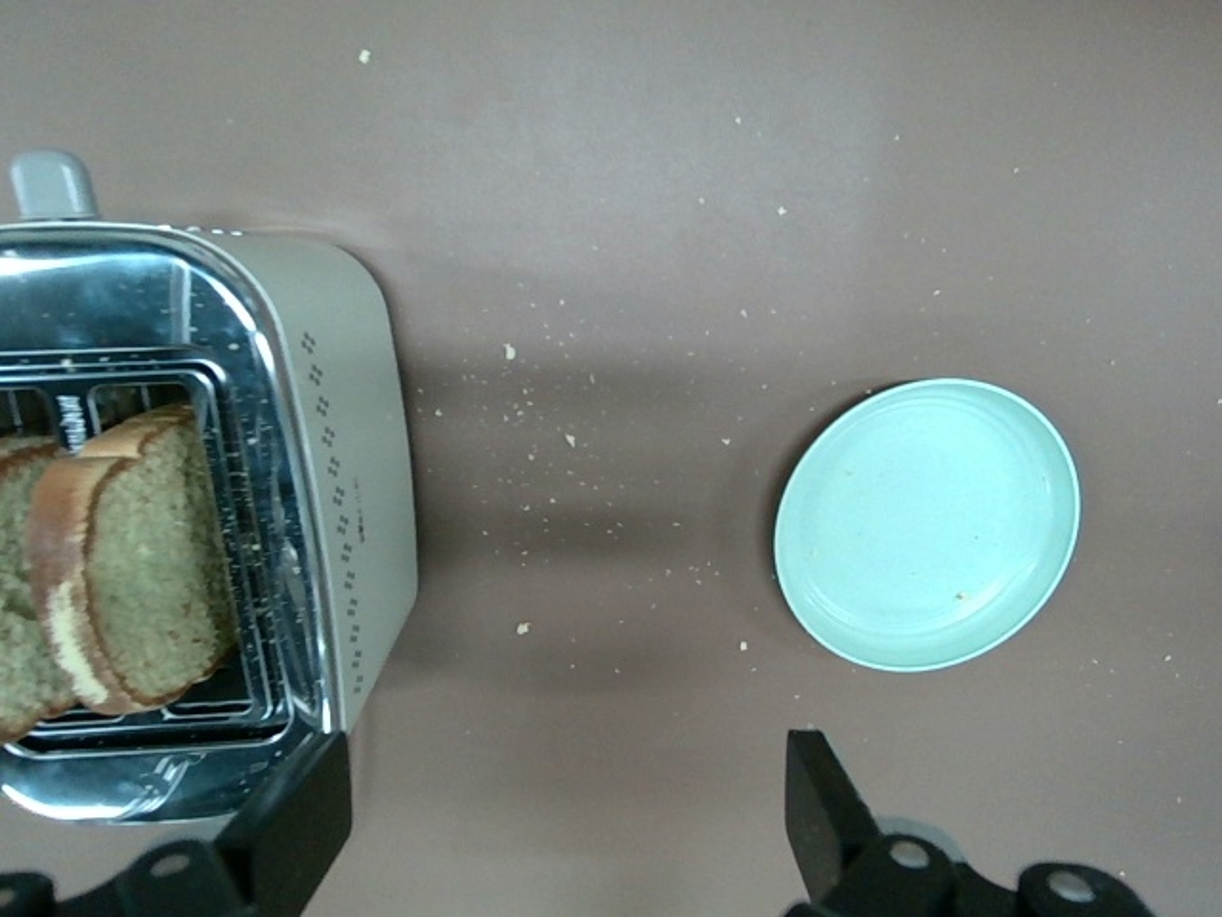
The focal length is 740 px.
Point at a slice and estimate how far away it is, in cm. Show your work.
Pixel: (128, 572)
Edge pixels: (101, 435), (155, 706)
Size in the image = sqrt((155 - 101)**2 + (706 - 435)**2) = 276 px
True size ~ 10.1 cm
Depth = focal length * true size / size in the image = 740 * 10.1 / 276 = 27.1 cm
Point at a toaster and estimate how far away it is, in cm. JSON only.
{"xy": [260, 329], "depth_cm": 26.6}
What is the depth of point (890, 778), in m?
0.549
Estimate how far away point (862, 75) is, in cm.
41.7
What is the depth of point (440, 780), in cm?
52.9
